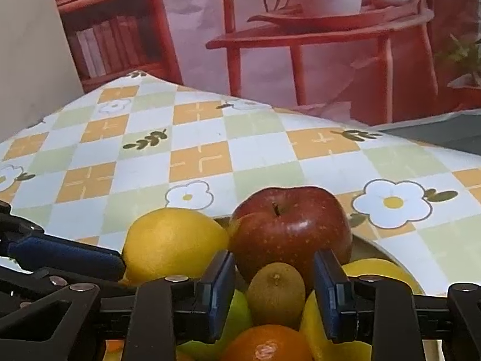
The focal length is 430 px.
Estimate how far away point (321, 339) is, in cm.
15.2
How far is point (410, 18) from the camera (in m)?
0.816
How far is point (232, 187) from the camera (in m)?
0.340
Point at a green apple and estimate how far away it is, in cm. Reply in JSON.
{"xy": [202, 352], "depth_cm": 15.9}
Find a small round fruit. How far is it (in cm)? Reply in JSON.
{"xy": [263, 350], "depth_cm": 14.7}
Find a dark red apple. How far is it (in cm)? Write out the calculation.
Position in the image: (279, 224)
Endpoints: (230, 238), (351, 238)
Span in the image = 351 - 230 = 121 px
Physical span ~ 6.0 cm
Depth = focal length * physical span / span in the image = 430 * 6.0 / 121 = 21.3 cm
